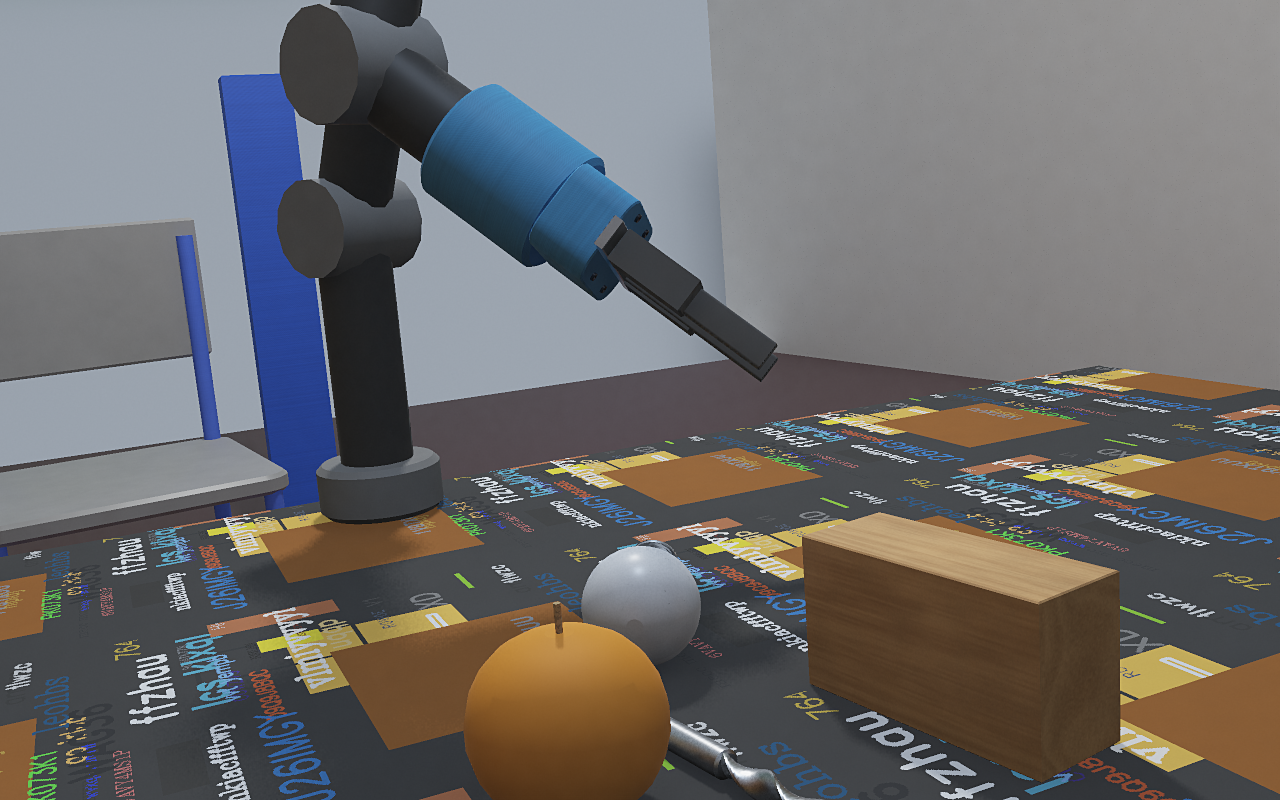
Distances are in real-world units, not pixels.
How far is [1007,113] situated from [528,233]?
4121mm

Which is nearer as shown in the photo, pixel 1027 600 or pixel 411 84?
pixel 1027 600

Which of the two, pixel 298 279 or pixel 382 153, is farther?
pixel 298 279

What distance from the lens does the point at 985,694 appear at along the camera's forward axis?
0.418 m

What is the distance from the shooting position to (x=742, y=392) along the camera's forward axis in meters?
4.798

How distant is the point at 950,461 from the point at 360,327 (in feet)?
1.342

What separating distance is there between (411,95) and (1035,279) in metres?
4.073

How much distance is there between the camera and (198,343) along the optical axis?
2122 mm

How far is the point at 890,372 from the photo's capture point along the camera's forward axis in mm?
4993

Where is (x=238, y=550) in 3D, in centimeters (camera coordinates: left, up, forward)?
(25.0, -9.4, 75.5)

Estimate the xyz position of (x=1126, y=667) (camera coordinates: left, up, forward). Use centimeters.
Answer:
(-19.6, -10.8, 48.9)

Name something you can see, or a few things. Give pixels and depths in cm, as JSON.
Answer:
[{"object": "block", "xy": [967, 639], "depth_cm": 42.1}]

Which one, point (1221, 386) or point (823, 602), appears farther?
point (1221, 386)

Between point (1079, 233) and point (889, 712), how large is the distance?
4077 mm

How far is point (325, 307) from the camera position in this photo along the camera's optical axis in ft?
2.596

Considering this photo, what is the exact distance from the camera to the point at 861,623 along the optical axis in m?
0.464

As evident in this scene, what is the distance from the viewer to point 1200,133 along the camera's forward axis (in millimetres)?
3775

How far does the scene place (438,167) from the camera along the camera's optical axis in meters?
0.641
